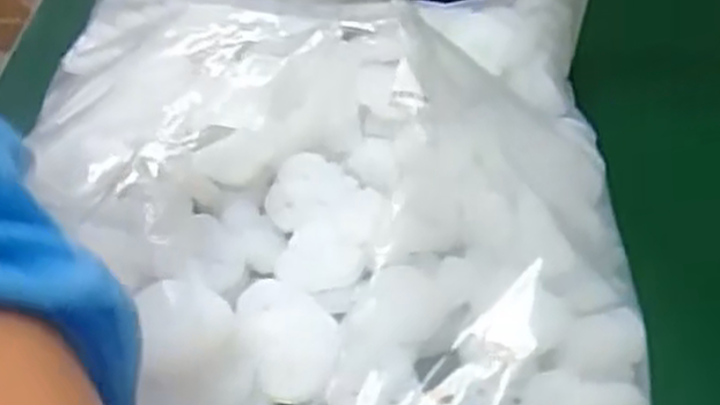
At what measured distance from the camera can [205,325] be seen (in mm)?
321

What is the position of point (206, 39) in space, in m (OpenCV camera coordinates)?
(-0.073, -0.078, 0.430)

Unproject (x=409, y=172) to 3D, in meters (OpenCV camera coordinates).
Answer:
(0.022, -0.014, 0.427)

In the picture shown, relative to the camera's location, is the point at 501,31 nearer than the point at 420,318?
No

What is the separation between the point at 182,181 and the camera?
1.219 feet

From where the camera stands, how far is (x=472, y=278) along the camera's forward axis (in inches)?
15.69

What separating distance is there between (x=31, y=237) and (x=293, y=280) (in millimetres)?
149

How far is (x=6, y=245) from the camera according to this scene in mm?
247

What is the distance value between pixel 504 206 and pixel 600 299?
0.190 feet

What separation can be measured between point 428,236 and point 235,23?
13.9 centimetres

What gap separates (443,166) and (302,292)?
0.313ft

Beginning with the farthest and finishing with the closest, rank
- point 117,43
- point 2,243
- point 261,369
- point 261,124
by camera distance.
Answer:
point 117,43, point 261,124, point 261,369, point 2,243

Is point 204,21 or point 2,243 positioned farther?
point 204,21

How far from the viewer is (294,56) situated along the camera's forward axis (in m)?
0.43

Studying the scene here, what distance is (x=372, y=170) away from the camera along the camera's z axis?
1.416ft

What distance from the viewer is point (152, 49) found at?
0.44 m

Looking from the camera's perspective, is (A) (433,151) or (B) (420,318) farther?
(A) (433,151)

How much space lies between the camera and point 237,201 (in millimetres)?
409

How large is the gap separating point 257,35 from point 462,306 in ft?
0.53

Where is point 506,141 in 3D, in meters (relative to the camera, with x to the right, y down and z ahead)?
(0.067, -0.028, 0.427)

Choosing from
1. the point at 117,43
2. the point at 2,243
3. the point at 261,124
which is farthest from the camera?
the point at 117,43

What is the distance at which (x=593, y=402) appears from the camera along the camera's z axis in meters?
0.35
